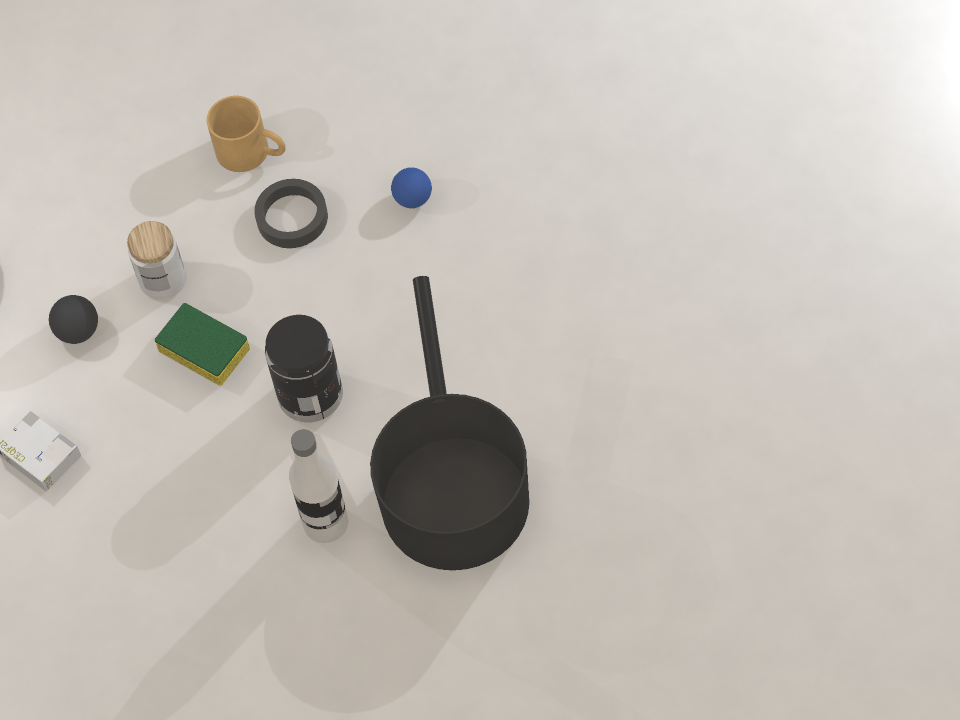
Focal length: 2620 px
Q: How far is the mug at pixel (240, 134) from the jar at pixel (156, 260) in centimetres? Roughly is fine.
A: 30cm
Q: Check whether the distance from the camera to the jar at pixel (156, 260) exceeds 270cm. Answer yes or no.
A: yes
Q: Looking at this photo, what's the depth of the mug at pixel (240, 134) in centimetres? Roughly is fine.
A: 373cm
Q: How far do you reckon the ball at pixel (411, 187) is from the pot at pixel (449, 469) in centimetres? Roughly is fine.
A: 42cm
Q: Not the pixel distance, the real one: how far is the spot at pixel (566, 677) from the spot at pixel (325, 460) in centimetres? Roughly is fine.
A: 41cm
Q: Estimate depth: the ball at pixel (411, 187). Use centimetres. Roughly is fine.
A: 361cm
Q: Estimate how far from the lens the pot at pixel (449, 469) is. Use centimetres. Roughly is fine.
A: 345cm
